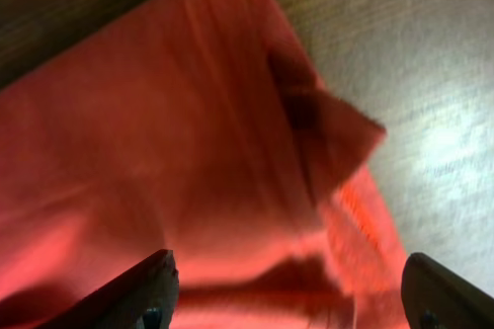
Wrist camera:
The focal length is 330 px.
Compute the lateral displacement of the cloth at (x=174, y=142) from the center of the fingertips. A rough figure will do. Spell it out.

Four centimetres to the left

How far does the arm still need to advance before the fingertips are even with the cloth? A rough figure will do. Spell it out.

Two centimetres

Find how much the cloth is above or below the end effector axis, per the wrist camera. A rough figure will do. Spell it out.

Three centimetres up

